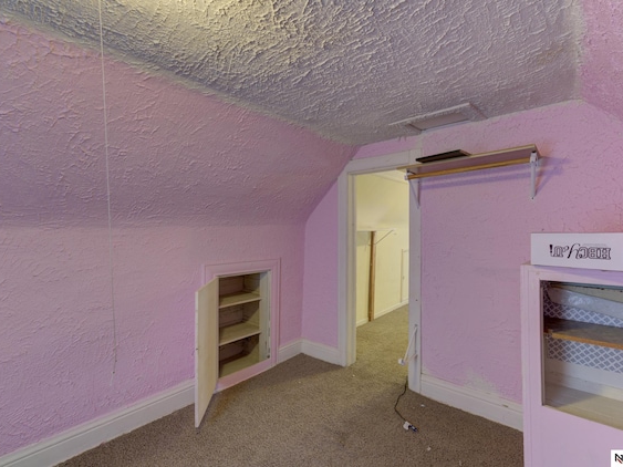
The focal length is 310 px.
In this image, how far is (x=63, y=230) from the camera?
1.66 meters

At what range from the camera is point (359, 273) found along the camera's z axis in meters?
3.89

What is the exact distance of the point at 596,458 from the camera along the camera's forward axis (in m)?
1.10

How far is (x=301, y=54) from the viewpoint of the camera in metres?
1.22

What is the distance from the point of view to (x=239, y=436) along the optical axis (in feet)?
5.91

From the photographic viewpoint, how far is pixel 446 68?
4.22ft

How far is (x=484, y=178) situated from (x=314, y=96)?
1191 millimetres

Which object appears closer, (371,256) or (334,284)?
(334,284)

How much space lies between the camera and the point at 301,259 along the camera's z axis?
299 cm

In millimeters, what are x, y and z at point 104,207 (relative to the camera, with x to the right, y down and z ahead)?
(-1118, -141, 1709)

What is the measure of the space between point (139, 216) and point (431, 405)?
2244 millimetres

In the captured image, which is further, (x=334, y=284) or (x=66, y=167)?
(x=334, y=284)

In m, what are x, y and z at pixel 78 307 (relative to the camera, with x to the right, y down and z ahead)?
(-1.26, 0.40, 1.71)

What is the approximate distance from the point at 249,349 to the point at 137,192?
5.84 ft

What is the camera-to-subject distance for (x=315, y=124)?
198 cm

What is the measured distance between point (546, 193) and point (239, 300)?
227 cm

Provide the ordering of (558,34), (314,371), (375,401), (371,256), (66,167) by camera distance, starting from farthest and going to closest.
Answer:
(371,256), (314,371), (375,401), (66,167), (558,34)

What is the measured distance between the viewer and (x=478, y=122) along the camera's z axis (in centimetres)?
193

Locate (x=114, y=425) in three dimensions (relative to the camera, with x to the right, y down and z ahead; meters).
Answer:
(-1.13, 1.11, 1.81)

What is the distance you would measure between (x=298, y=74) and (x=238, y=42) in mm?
308

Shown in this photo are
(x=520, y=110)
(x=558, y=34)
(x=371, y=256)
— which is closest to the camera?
(x=558, y=34)

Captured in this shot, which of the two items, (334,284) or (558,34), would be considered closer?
(558,34)

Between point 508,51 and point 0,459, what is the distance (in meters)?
2.85
